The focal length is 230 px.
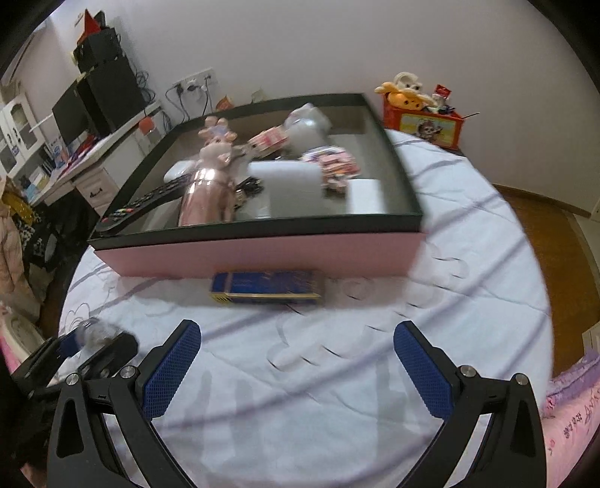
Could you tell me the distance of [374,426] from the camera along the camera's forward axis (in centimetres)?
10.1

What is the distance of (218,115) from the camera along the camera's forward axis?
0.901 feet

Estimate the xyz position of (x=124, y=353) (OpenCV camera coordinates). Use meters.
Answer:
(-0.113, 0.063, 0.111)

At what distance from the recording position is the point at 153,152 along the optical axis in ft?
0.79

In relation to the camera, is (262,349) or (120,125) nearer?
(262,349)

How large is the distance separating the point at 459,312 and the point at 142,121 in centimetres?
118.8

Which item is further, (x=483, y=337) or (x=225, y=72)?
(x=225, y=72)

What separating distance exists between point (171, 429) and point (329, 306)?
14.6cm

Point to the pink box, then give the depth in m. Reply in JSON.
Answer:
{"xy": [263, 255], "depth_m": 0.149}

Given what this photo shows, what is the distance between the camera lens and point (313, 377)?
0.414 ft

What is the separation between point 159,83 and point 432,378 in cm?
144.4

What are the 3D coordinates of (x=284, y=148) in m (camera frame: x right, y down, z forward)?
(-0.013, -0.120, 0.236)

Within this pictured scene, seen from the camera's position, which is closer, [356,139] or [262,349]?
[262,349]

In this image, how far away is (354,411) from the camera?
0.11m

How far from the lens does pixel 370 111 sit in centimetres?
22.4

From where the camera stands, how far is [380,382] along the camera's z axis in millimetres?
117

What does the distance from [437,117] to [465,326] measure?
3.017 feet

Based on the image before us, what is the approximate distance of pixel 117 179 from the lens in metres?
0.74
